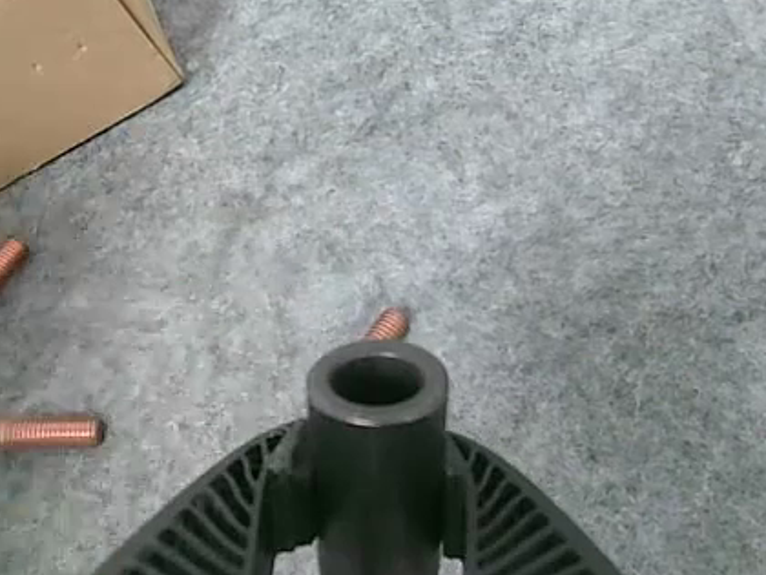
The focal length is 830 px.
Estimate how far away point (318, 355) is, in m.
0.25
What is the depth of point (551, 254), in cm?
24.9
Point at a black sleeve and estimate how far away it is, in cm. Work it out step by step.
Location: (376, 543)
Endpoints: (272, 470), (445, 473)
Apparent span = sqrt((445 - 272)^2 + (473 - 470)^2) = 173 px
Actual span ≈ 2.5 cm
Depth = focal length * actual span / apparent span = 830 * 2.5 / 173 = 12.0 cm
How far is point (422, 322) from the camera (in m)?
0.25
